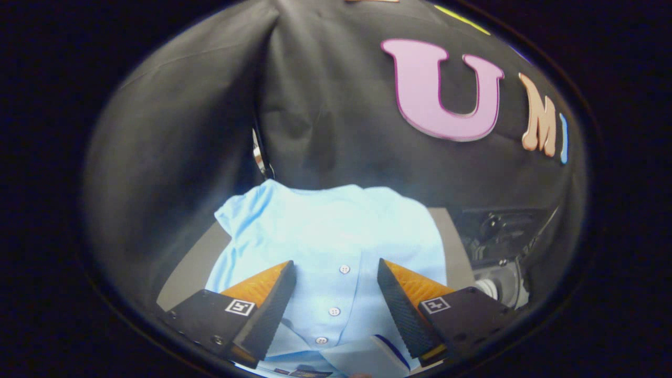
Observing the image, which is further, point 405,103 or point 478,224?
point 478,224

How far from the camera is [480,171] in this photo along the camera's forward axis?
1.196ft

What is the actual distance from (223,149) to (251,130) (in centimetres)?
10.6

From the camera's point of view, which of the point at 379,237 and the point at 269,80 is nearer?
the point at 379,237

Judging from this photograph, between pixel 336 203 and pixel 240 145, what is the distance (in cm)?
30.2

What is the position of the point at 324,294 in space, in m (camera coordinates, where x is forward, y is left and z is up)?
(0.137, 0.014, -0.107)

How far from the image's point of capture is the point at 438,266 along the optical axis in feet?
0.491

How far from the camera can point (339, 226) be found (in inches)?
8.48

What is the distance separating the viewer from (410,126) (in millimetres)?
348

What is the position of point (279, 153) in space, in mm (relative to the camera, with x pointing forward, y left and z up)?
(454, 170, 138)

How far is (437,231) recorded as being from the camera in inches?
7.52

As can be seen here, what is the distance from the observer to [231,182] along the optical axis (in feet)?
1.124

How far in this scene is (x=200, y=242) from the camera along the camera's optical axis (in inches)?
8.39

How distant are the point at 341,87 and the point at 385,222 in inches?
13.46

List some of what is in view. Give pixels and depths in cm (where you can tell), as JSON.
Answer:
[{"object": "light blue button-up shirt", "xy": [325, 230], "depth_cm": 21.0}, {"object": "washing machine", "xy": [498, 247]}, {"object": "thin metal pole", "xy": [258, 155]}, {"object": "grey table", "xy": [184, 267]}]

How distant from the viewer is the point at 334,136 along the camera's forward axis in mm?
403

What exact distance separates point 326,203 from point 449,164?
352mm

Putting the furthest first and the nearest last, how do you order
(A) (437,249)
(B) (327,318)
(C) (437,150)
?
1. (C) (437,150)
2. (A) (437,249)
3. (B) (327,318)
